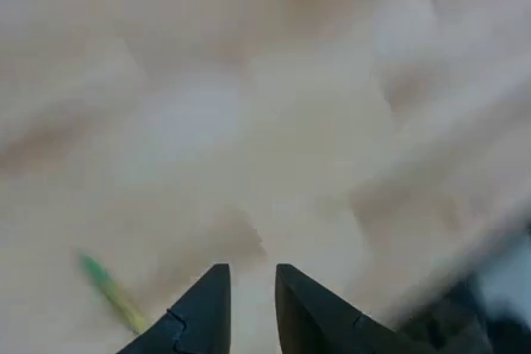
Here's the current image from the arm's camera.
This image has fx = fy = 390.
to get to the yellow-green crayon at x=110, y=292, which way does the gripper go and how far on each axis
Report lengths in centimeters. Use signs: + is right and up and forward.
-7.0, -5.2, 8.3
